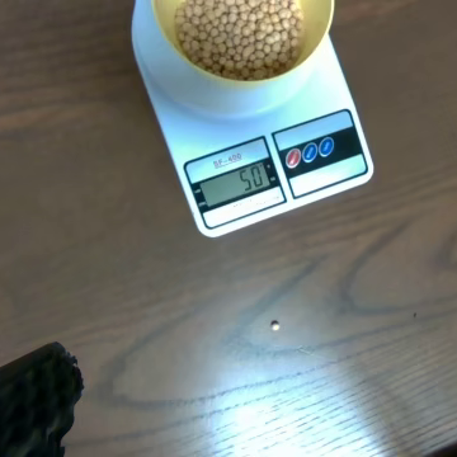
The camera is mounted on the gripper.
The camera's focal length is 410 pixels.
Prompt: Is the beans seen at (244, 31) positioned to the left or right of the gripper in this frame?
Response: left

Prompt: How much approach distance remains between the fingertips and the beans seen at (244, 31) (metres)? No need to be exact.
Response: 0.26 m

